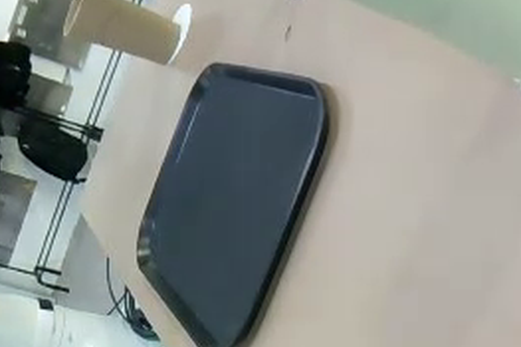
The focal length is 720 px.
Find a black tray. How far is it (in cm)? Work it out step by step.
Location: (250, 137)
Edge pixels: (180, 320), (276, 74)
Size in the image = √((276 − 180)² + (320 − 74)²) = 264 px
Physical size ≈ 26.2 cm
Distance = focal length × physical size / size in the image = 720 × 26.2 / 264 = 71.5 cm
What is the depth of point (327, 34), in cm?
62.1
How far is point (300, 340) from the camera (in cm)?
54.1
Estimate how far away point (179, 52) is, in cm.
100.1
